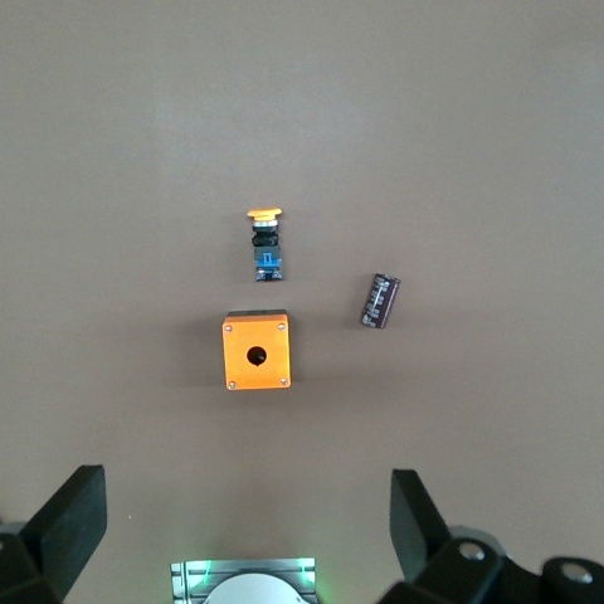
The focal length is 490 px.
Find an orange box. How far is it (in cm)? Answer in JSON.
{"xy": [254, 334], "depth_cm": 53.3}
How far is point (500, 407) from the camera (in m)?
0.62
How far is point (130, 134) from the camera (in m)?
0.55
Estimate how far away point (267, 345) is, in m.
0.54
